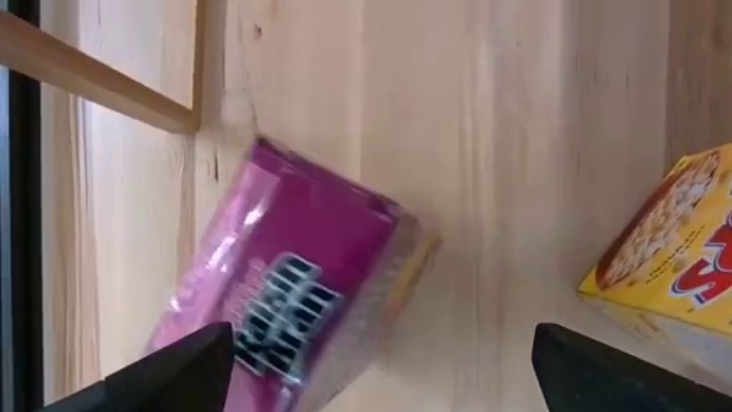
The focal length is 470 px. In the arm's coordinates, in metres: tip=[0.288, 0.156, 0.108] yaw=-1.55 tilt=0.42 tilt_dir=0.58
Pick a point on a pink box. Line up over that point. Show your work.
Pink box: pixel (294, 295)
Where the gripper would land: (428, 302)
Gap right in the image ~ -0.022 m
Gap up in the image ~ 0.011 m
Image right, in the arm's axes = (cos(yaw), sin(yaw)) = (cos(-1.55), sin(-1.55)) = (0.021, -1.000)
Image up, in the arm's axes = (-sin(yaw), cos(yaw)) = (1.000, 0.021)
Move = gap right * image right + gap up * image up = -0.022 * (0.021, -1.000) + 0.011 * (1.000, 0.021) = (0.011, 0.022) m
Target = tip + move = (0.288, 0.156) + (0.011, 0.022) = (0.299, 0.178) m
Length of the move = sqrt(0.011**2 + 0.022**2) = 0.025 m
Lined up to begin with (within 0.02 m)? 0.025 >= 0.02, so no
